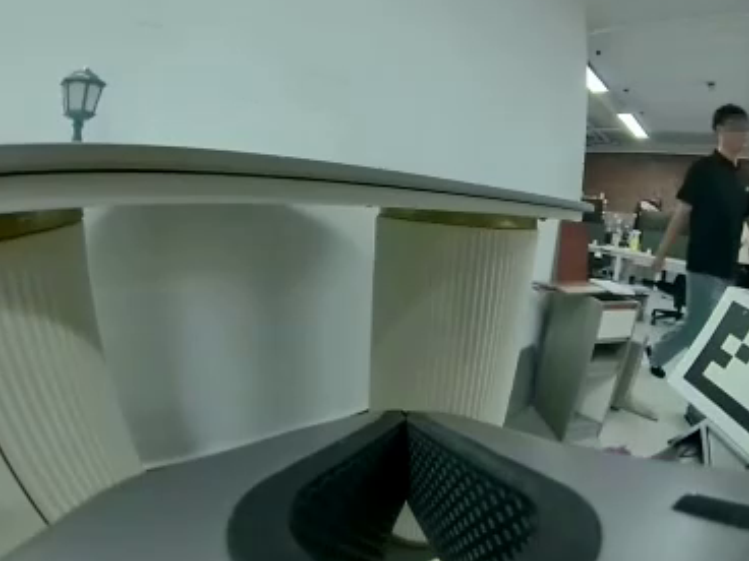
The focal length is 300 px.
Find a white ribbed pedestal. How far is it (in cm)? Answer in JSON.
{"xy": [448, 283], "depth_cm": 41.6}
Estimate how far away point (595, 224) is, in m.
3.219
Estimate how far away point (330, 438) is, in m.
0.088
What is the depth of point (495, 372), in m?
0.464
